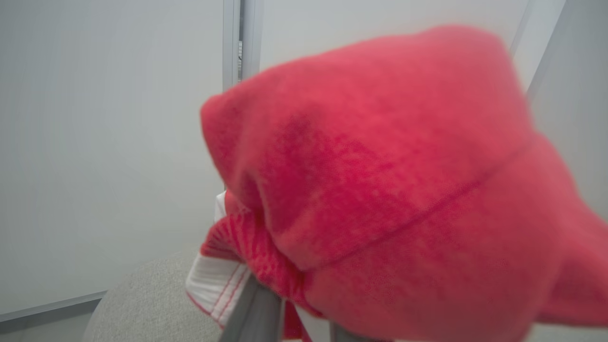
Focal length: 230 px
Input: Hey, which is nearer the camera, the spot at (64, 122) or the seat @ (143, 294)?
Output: seat @ (143, 294)
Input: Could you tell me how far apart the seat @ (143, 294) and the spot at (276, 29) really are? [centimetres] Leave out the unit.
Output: 49.2
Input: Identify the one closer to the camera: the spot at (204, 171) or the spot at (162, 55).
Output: spot at (162, 55)
